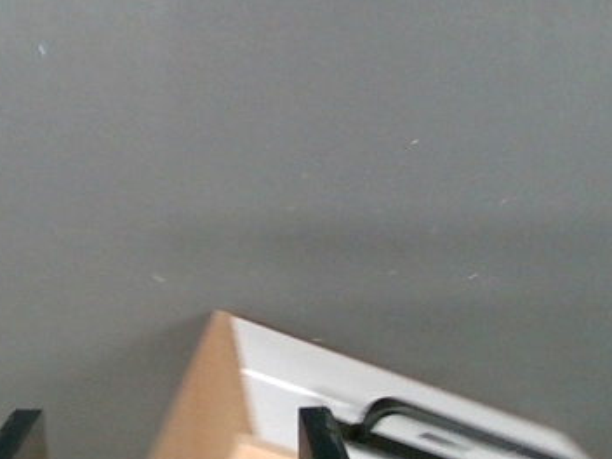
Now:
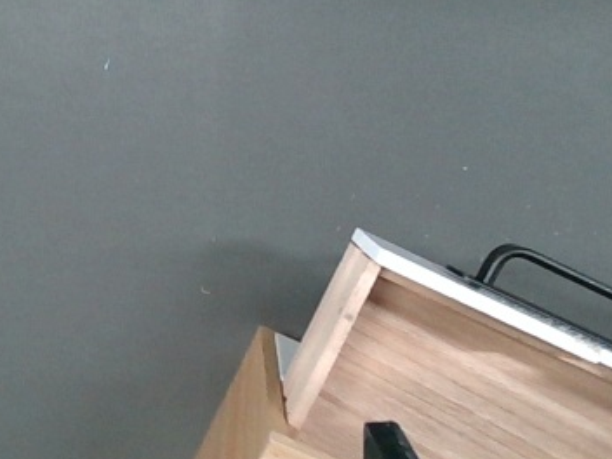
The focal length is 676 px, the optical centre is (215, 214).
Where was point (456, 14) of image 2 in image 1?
out of view
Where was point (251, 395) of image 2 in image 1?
[214, 388]
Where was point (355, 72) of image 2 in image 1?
[303, 47]
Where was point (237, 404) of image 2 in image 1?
[198, 392]
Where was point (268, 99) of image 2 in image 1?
[215, 79]
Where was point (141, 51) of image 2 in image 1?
[78, 31]
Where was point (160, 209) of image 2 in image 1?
[108, 197]
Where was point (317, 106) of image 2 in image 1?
[265, 84]
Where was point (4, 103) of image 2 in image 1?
out of view
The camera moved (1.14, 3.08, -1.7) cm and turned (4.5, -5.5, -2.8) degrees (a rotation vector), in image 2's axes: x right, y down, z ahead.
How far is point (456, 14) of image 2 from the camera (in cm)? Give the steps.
Same point in image 1: out of view, so can't triangulate
Depth: about 54.0 cm
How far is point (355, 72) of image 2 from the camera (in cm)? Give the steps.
Same point in image 1: (303, 47)
Lens distortion: small
Corrected for the turn = (303, 47) rotated by (-4.5, 5.5, 2.8) degrees = (375, 106)
Parallax in y = 106 - 72 = 34 px
Pixels from centre = 106 - 214 = -108 px
Depth = (focal length * move down - pixels from centre * move ahead) / parallax = (676 * 3.08 - (-108) * (-1.7)) / 34 = (2082.08 - 183.6) / 34 = 1898.48 / 34 = 55.8 cm
